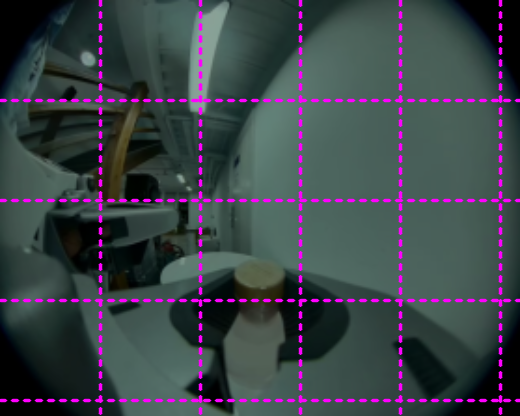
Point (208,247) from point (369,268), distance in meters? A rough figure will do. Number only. 3.02
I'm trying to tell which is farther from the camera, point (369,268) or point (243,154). point (243,154)
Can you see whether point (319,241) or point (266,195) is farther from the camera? point (266,195)
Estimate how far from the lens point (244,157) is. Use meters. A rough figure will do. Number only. 1.08
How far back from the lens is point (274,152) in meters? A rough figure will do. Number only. 0.62
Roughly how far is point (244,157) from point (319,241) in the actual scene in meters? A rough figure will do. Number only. 0.97
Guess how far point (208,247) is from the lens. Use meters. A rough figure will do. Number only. 2.73
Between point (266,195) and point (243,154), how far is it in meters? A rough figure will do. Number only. 0.61
